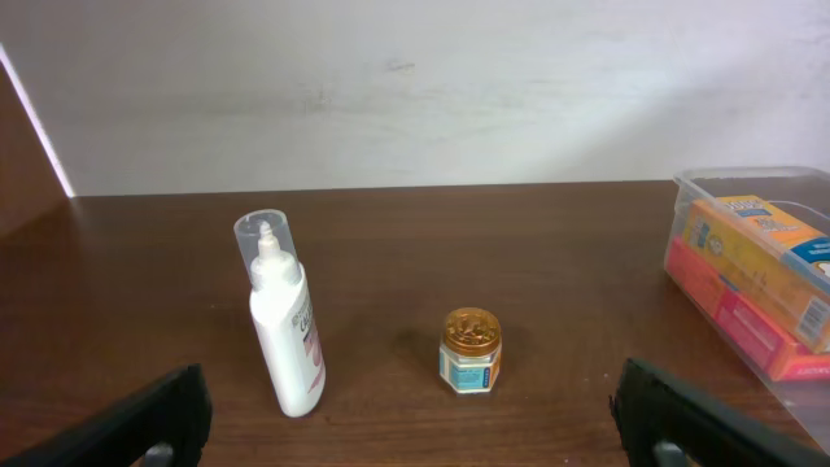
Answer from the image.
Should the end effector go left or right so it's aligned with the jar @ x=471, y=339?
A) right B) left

A

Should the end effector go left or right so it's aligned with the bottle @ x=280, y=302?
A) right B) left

B

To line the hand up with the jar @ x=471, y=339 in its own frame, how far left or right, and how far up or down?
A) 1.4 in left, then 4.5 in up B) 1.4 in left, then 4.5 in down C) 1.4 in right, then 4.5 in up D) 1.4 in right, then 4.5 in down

D

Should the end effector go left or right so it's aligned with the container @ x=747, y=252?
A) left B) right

B

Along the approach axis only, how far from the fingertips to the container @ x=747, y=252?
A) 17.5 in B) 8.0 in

B

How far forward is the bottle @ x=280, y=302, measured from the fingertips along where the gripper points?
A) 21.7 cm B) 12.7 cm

B

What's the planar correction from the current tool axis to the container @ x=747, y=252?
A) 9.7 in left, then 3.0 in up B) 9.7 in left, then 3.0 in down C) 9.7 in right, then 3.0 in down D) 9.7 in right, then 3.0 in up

C

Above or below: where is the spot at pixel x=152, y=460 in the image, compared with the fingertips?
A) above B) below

B

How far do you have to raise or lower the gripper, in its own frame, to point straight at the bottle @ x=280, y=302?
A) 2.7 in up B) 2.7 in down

B

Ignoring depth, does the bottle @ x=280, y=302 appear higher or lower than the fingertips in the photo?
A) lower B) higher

B

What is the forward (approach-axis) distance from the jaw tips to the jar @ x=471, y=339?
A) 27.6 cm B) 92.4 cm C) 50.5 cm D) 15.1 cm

D

